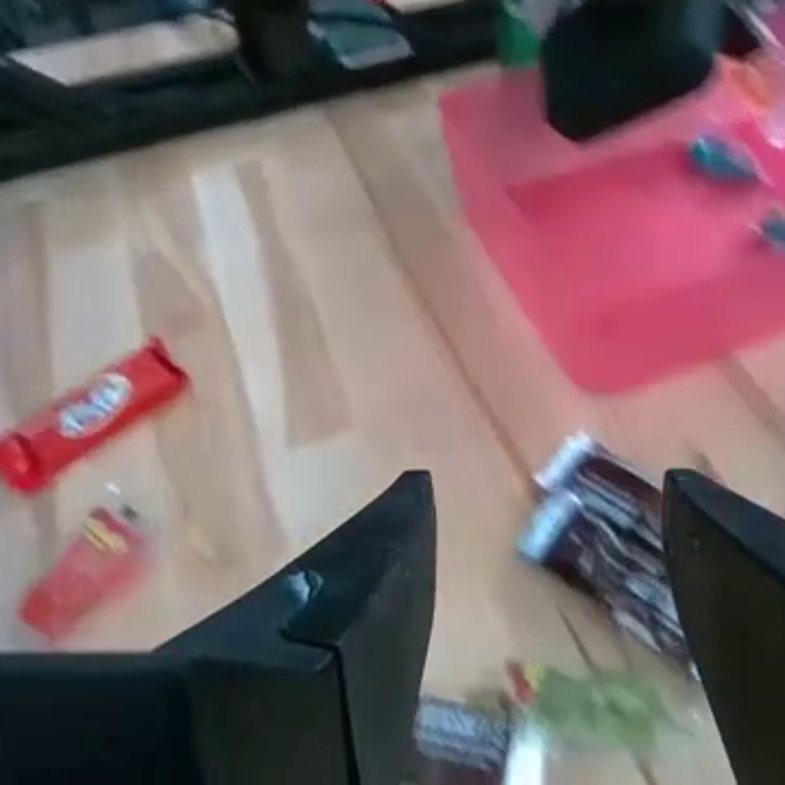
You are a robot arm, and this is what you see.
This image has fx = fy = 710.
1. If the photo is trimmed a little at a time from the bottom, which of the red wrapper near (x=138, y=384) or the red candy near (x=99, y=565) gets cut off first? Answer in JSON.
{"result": "the red candy"}
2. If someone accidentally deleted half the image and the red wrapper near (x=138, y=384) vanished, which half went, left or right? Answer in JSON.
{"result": "left"}
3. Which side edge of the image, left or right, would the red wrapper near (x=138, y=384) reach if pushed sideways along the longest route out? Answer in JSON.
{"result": "right"}
